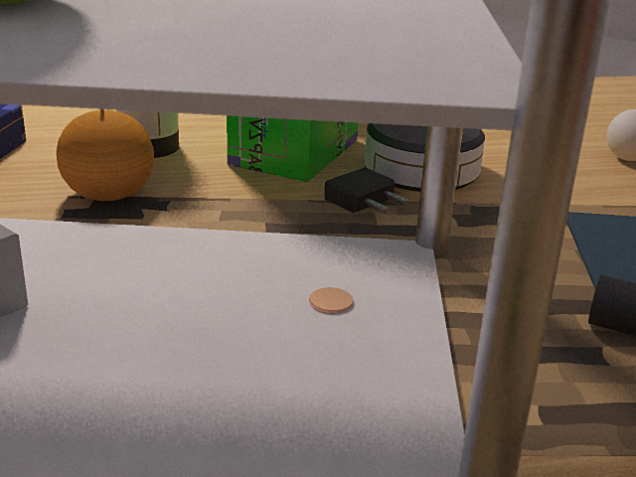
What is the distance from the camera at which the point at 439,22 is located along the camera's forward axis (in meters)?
0.331

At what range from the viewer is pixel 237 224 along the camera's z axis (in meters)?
0.536

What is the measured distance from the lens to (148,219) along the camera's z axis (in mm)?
537

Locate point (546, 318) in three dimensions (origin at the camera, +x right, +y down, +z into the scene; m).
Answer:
(0.071, 0.025, 0.265)

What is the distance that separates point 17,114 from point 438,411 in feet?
1.357

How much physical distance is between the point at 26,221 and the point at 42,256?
4.9cm

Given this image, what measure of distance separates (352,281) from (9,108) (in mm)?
315

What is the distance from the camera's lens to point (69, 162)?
0.528m

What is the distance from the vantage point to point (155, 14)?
32.4 centimetres

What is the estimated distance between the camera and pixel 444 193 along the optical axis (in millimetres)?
486

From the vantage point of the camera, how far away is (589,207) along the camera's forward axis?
22.86 inches

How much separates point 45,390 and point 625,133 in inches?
18.32

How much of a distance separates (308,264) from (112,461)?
0.591 feet

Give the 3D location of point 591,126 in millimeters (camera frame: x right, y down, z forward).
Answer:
(236, -96, 729)

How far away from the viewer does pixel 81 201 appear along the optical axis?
0.556 metres

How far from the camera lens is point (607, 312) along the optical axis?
0.432 meters

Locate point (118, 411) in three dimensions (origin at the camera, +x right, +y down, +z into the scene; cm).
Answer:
(-8.5, 7.4, 36.0)
